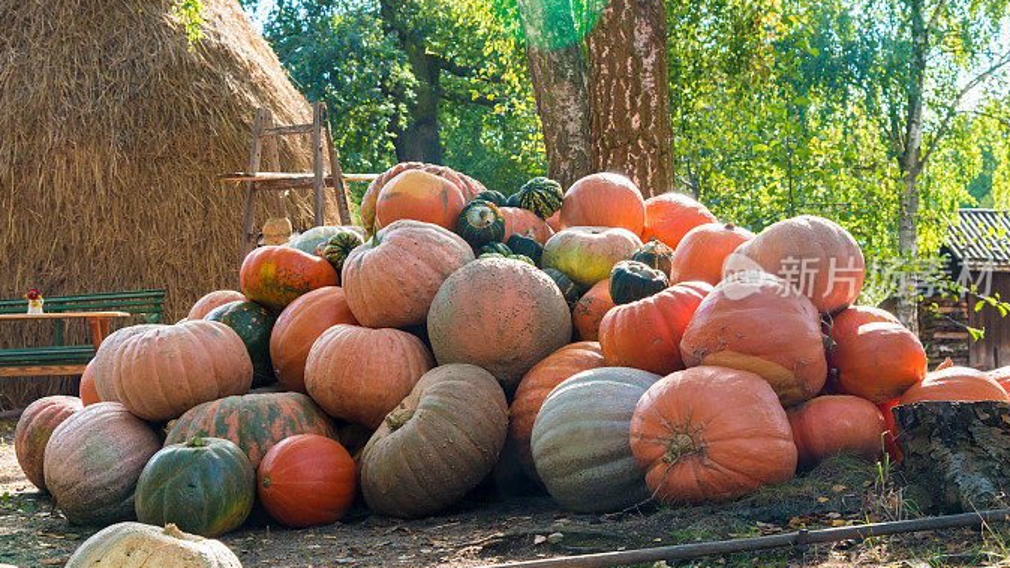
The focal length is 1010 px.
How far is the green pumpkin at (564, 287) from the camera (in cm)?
625.0
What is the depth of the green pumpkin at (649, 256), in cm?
628.5
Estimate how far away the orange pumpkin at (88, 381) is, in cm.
694.5
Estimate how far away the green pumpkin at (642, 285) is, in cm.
569.5
